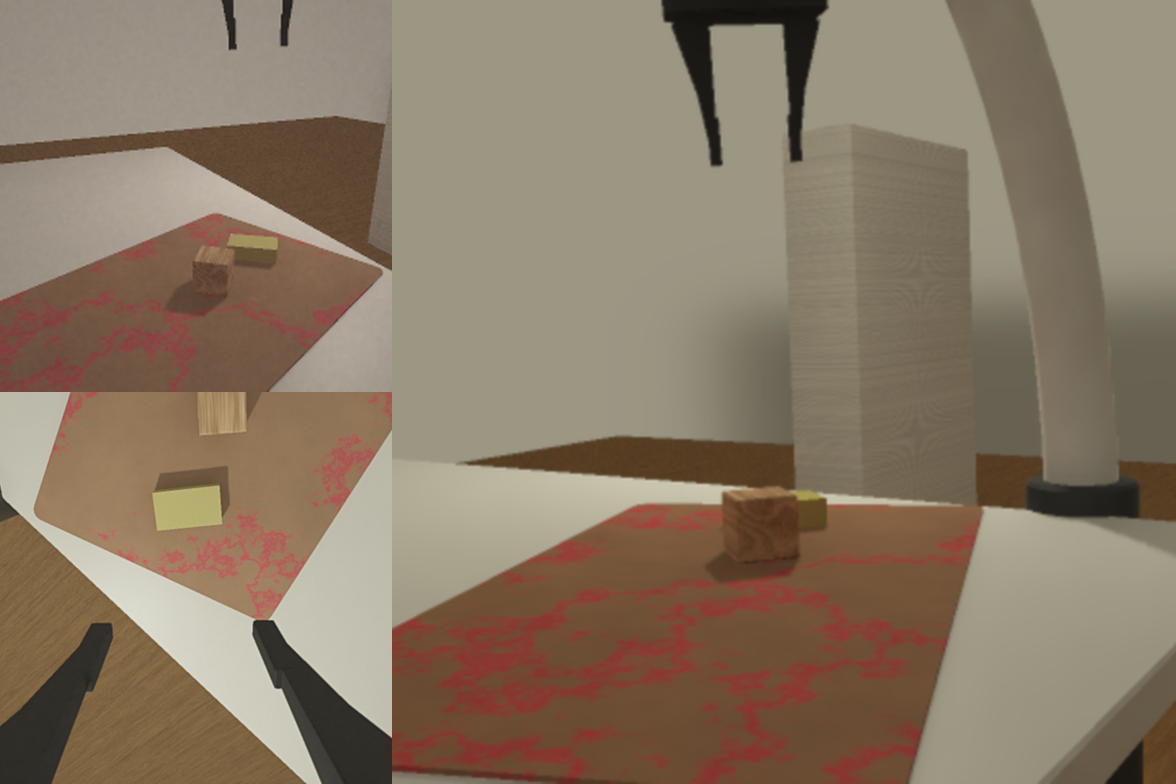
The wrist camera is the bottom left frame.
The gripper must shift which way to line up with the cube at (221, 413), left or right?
I'm going with right.
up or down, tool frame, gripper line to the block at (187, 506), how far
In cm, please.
Nudge it 1.8 cm up.
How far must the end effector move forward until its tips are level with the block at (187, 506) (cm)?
About 25.8 cm along the axis.
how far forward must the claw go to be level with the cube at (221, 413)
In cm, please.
23.1 cm in the pointing direction.
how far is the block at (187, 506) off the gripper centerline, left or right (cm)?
Approximately 0.7 cm to the right.
